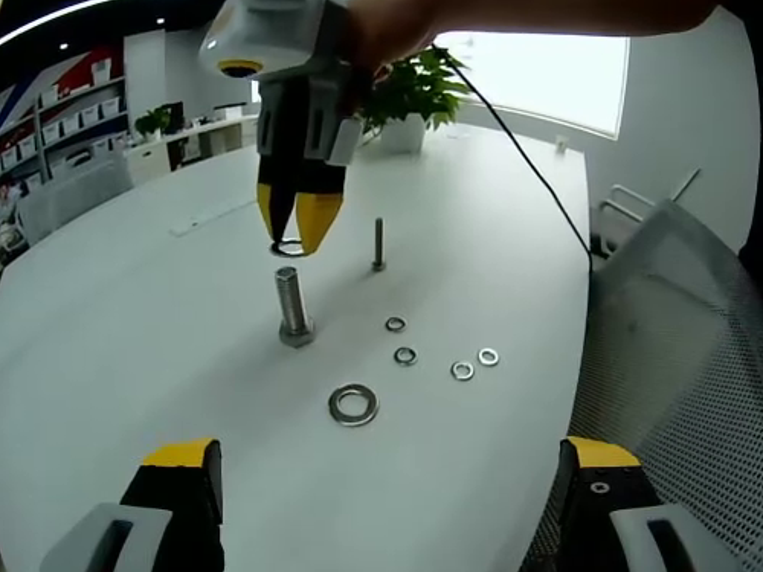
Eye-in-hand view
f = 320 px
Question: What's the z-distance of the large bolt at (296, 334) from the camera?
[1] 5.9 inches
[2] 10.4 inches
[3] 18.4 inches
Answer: [2] 10.4 inches

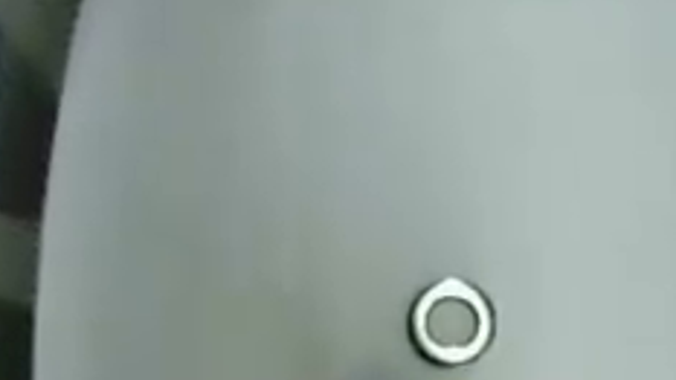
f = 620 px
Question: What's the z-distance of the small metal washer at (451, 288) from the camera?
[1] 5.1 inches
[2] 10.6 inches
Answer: [1] 5.1 inches

